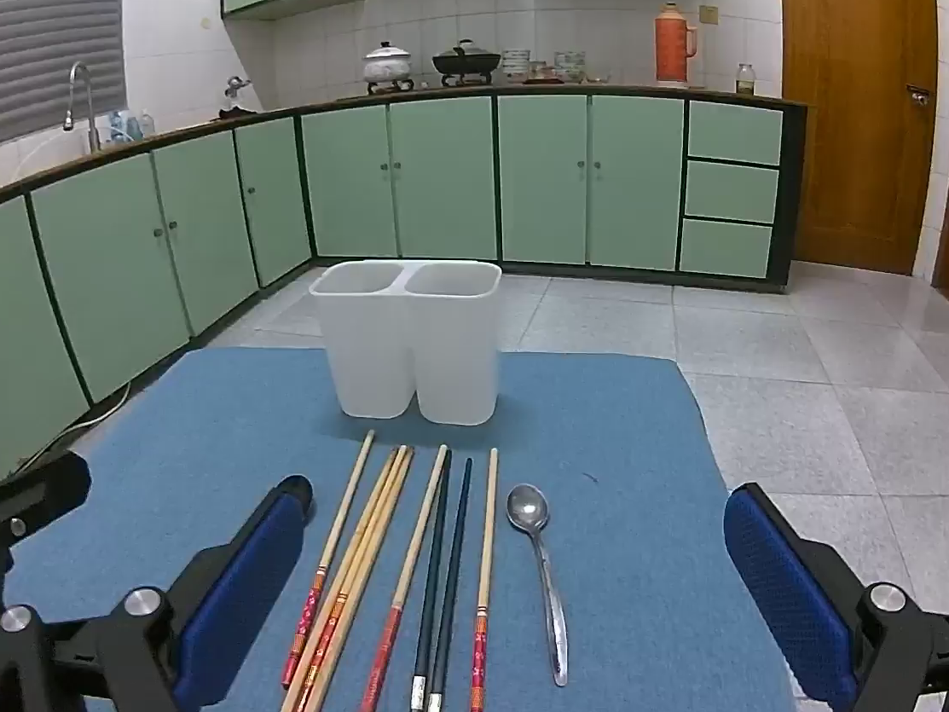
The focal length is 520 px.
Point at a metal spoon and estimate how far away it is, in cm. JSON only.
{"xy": [529, 514], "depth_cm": 33.9}
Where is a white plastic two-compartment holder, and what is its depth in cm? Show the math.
Location: (407, 326)
Endpoints: (324, 337), (496, 344)
Apparent size = sqrt((496 - 324)^2 + (344 - 337)^2) = 172 px
Physical size ≈ 14.1 cm
Distance = focal length * physical size / apparent size = 520 * 14.1 / 172 = 42.6 cm
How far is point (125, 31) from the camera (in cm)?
149.0
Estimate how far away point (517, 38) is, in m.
2.241
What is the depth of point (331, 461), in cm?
39.9
